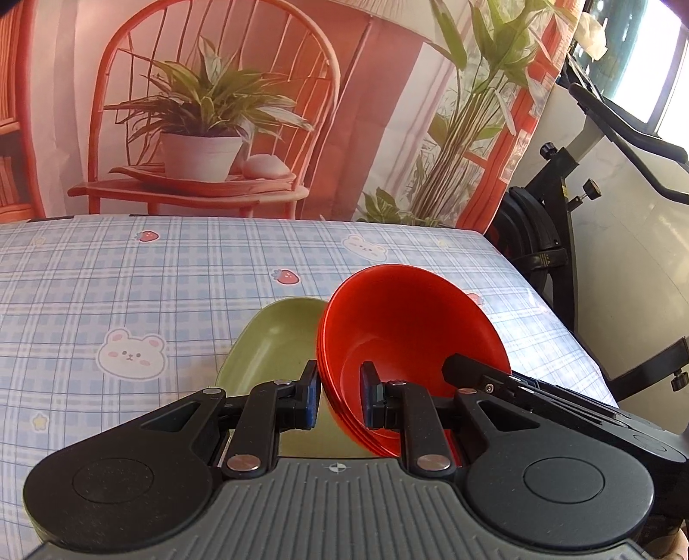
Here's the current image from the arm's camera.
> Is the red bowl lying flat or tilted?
Tilted on its side
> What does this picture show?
A black gripper is at a red bowl over a green dish on a checked tablecloth, with a printed backdrop of a chair and plants behind and an exercise bike to the right.
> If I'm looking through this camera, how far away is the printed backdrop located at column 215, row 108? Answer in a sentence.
The z-distance from the camera to the printed backdrop located at column 215, row 108 is 0.363 meters.
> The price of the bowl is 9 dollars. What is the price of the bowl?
The bowl costs 9 dollars.
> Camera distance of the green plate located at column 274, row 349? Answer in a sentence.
From where the picture was taken, the green plate located at column 274, row 349 is about 0.225 meters away.
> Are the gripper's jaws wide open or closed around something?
The gripper is closed on the rim of the red bowl.
